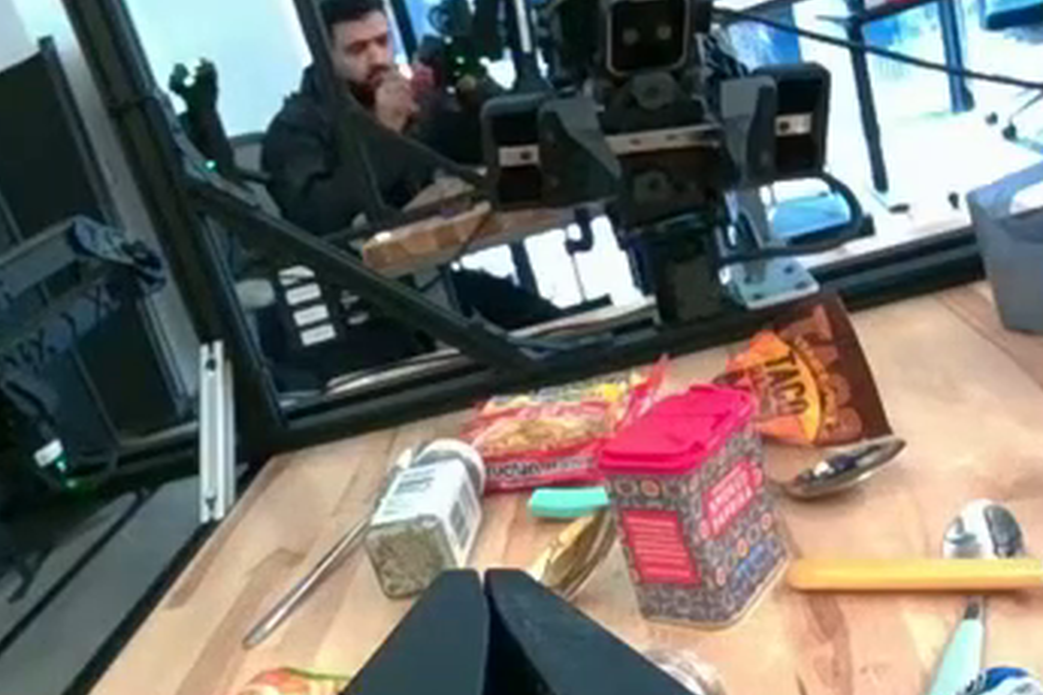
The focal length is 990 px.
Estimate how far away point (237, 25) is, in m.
2.677
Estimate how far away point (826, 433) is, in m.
0.521
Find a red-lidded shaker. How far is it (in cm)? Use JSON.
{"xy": [684, 457], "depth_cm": 38.8}
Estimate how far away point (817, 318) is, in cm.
51.1
